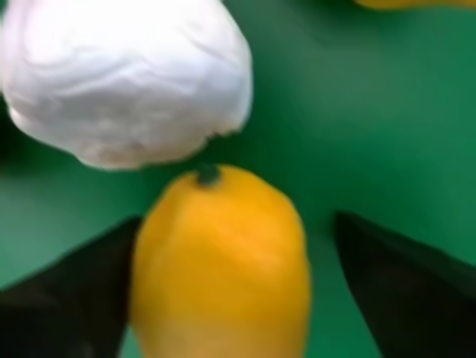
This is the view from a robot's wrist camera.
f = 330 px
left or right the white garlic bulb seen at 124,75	left
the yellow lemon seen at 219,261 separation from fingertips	4.2 cm
